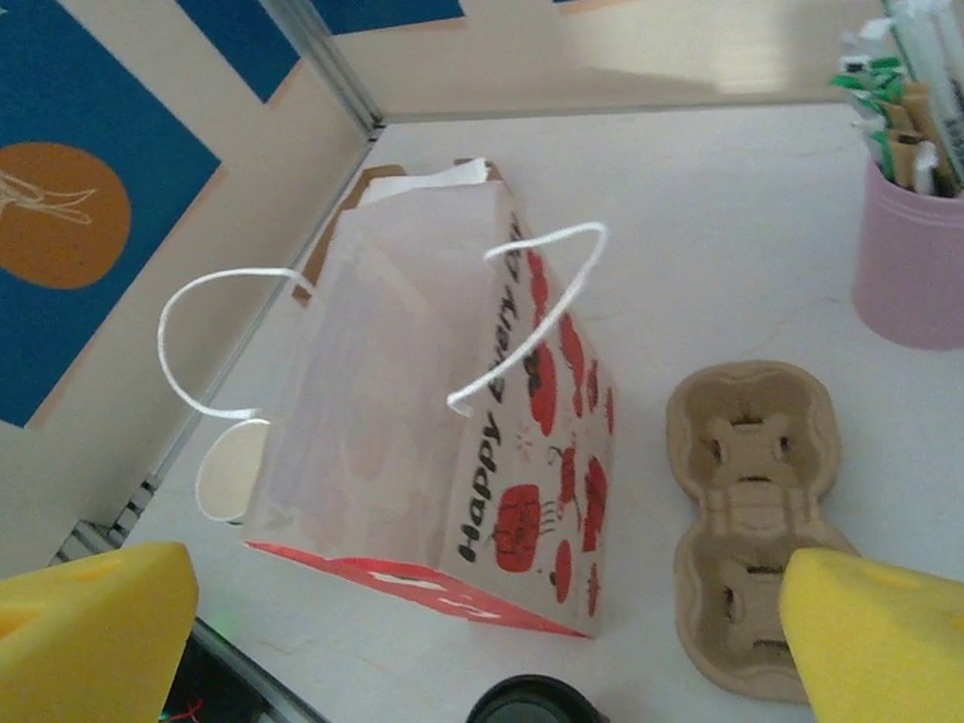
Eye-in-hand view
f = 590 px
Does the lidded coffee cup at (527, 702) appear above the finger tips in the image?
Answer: No.
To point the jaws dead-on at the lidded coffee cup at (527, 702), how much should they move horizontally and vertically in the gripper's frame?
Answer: 1 inch to the right, then 9 inches down.
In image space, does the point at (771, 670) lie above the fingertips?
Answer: No.
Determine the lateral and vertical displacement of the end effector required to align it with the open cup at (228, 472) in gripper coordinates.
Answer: Shift 8 inches left and 9 inches down.
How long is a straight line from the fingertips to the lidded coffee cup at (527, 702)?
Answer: 11 inches.
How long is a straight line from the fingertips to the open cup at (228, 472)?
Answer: 17 inches.
